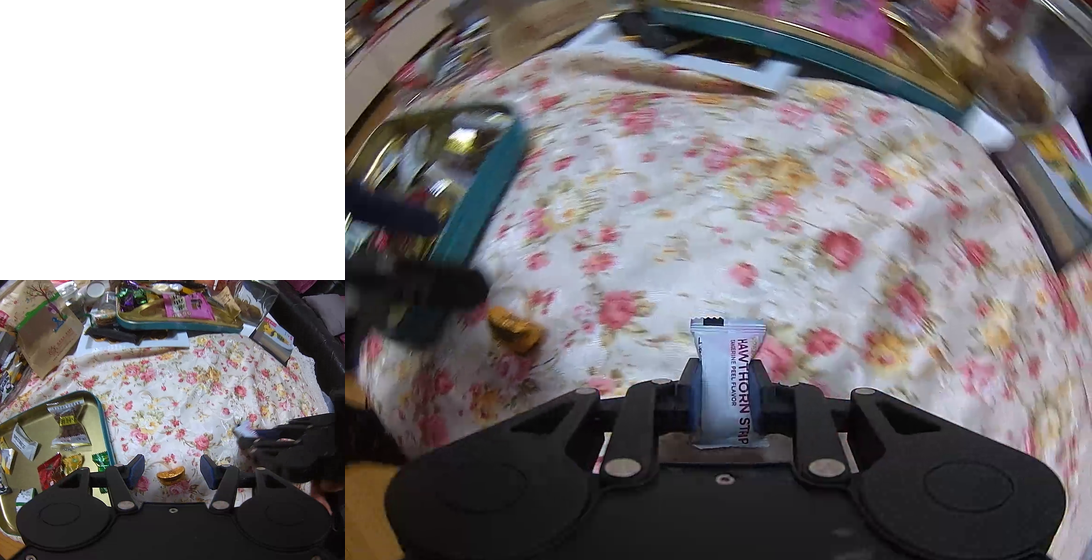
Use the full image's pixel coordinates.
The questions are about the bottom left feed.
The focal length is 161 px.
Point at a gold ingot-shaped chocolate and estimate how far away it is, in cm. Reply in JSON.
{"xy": [171, 475], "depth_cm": 19.9}
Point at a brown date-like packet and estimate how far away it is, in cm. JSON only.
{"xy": [69, 428], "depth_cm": 19.3}
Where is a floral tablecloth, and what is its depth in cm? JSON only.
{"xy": [183, 392], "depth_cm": 26.1}
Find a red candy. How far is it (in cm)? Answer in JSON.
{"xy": [49, 471], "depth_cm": 16.3}
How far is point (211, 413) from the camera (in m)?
0.251
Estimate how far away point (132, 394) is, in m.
0.248
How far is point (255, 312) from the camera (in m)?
0.344
